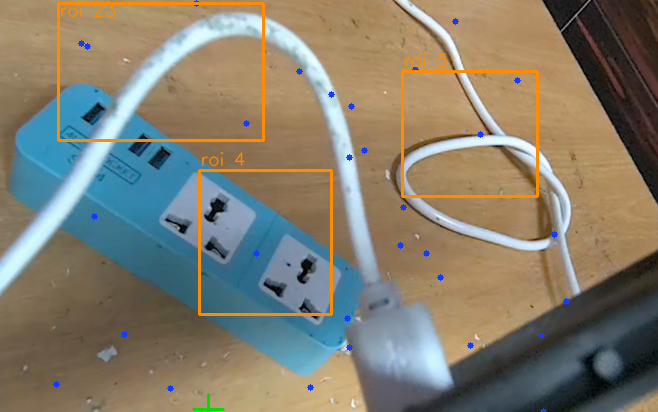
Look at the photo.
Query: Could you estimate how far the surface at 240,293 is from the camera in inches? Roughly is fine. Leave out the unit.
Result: 10
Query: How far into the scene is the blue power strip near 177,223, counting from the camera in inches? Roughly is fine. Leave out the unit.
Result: 10
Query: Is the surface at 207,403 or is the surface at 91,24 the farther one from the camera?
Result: surface at 91,24
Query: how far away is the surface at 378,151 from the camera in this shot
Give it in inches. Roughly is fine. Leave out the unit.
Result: 16
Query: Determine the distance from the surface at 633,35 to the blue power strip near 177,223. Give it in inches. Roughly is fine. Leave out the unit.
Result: 24
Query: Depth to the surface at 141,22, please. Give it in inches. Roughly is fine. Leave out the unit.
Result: 14
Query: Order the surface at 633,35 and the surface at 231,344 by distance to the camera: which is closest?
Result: surface at 231,344
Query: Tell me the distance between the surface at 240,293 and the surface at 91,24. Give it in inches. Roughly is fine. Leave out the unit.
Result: 7
